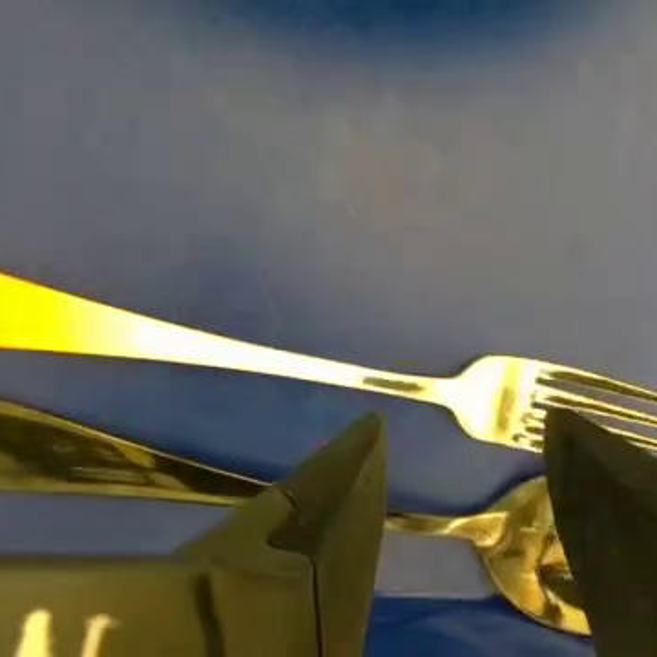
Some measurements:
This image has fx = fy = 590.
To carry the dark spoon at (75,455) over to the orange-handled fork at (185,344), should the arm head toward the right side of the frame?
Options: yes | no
yes

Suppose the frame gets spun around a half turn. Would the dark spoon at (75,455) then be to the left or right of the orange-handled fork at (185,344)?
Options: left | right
right

